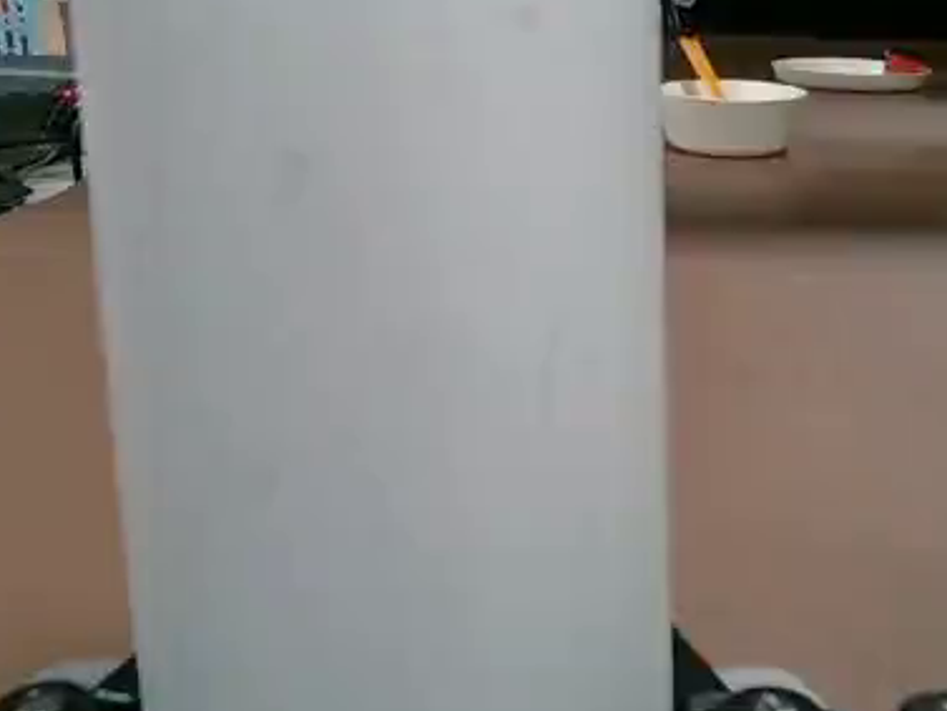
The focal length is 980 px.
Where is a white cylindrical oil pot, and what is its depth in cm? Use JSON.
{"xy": [378, 317], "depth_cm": 8.0}
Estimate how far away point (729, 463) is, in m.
0.311
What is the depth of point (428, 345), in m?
0.081
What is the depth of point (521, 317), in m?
0.083
